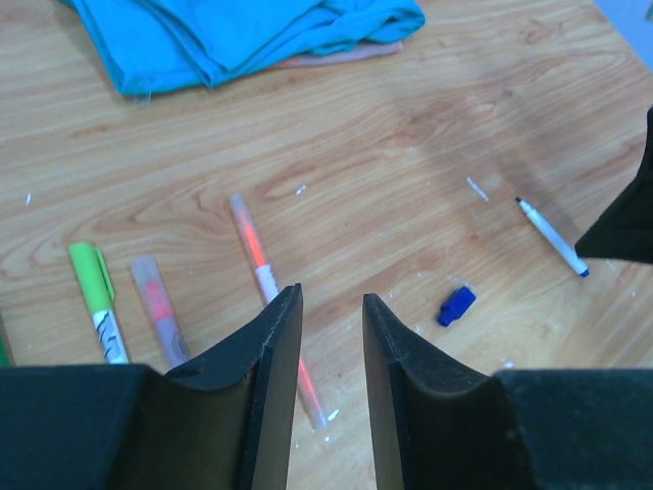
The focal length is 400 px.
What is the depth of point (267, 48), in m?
0.294
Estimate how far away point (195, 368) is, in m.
0.078
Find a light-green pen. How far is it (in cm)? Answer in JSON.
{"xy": [87, 257], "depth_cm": 21.8}
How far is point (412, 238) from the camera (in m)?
0.301
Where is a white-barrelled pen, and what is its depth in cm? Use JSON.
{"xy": [536, 218], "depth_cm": 33.9}
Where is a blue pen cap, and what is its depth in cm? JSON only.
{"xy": [461, 300], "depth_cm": 28.1}
